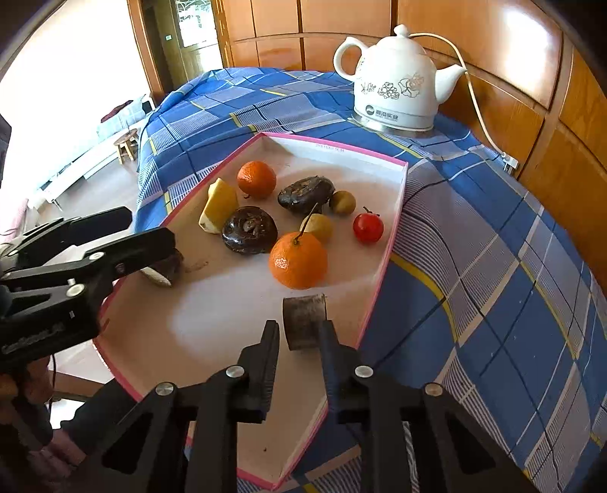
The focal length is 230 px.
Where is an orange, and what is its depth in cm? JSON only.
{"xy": [298, 262], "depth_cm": 15.2}
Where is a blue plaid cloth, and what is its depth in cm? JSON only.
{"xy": [496, 303], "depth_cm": 16.1}
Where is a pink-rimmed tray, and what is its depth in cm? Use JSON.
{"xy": [178, 334], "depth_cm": 16.0}
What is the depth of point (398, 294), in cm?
16.3
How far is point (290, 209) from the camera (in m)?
0.20
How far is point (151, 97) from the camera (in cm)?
136.1
